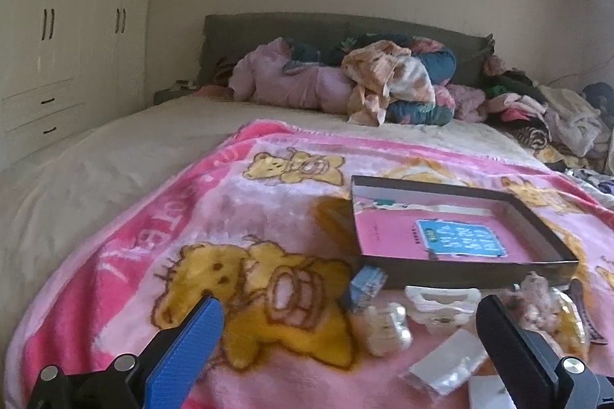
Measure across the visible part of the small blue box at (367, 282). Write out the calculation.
Real size ≈ 4.7 cm
Endpoints: (347, 305), (380, 269)
Size in the image = sqrt((380 - 347)^2 + (305 - 269)^2) = 49 px
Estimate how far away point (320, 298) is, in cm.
29.3
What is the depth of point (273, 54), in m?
1.77
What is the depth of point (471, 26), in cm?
192.8
